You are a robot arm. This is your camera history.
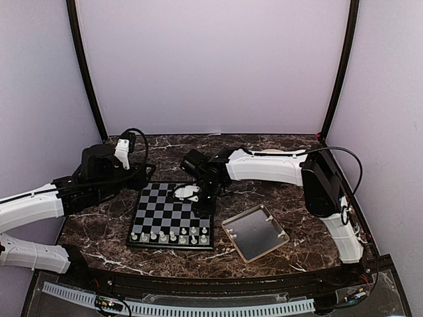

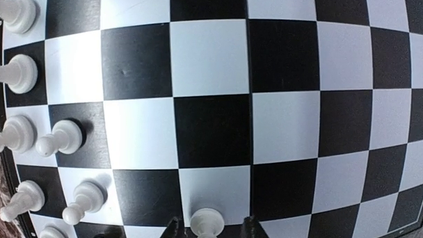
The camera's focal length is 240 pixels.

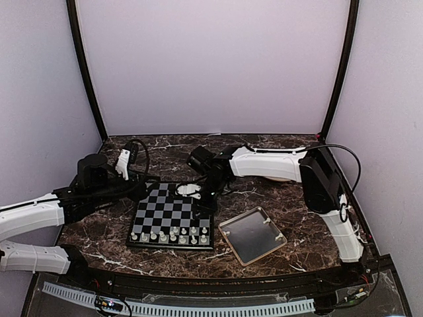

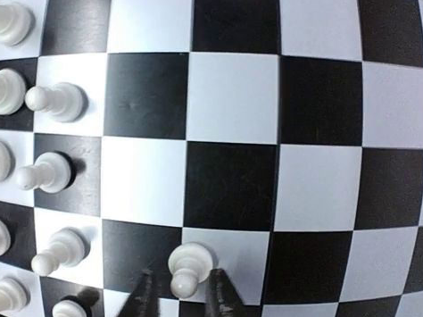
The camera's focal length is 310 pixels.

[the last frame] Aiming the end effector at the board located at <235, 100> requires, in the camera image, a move up.
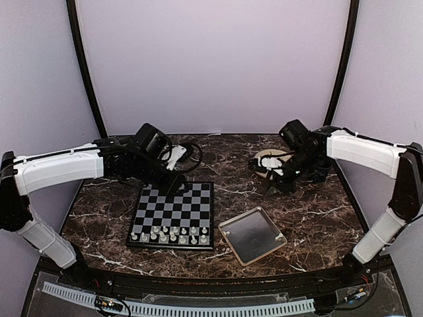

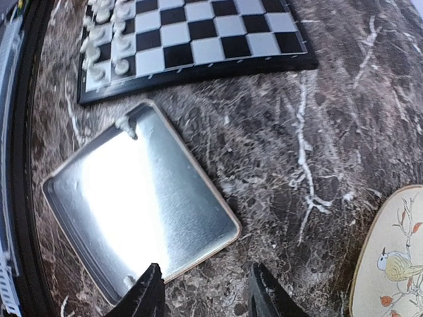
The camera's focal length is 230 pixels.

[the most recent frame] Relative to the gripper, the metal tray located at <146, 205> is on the left.
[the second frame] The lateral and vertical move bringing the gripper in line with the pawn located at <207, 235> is three millimetres to the left and one millimetre down.
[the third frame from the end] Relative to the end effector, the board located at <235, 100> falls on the right.
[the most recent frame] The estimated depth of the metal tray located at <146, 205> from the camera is two hundred twenty-two millimetres.
